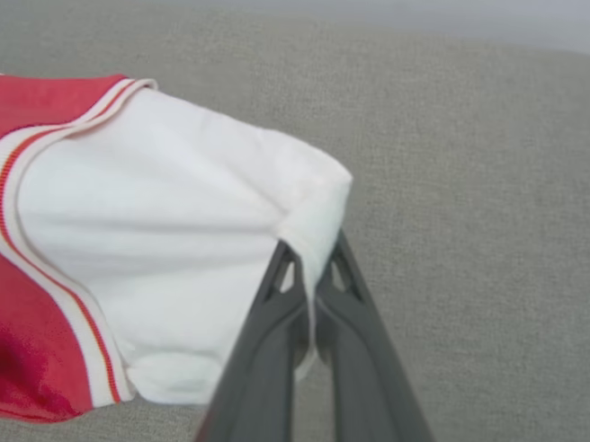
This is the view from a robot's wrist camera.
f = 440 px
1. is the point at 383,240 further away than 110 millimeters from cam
yes
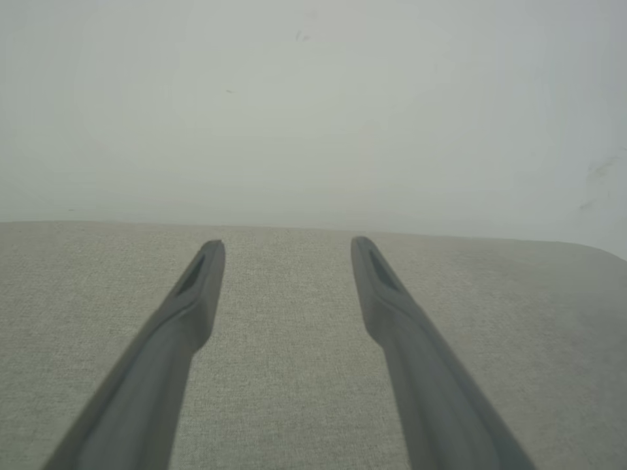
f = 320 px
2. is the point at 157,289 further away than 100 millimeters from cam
yes
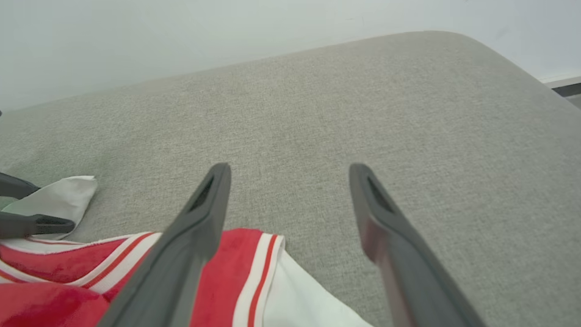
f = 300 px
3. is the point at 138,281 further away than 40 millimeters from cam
yes
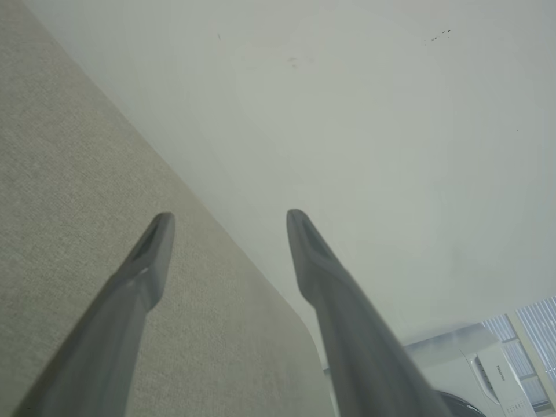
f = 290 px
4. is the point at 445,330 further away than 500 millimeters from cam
yes
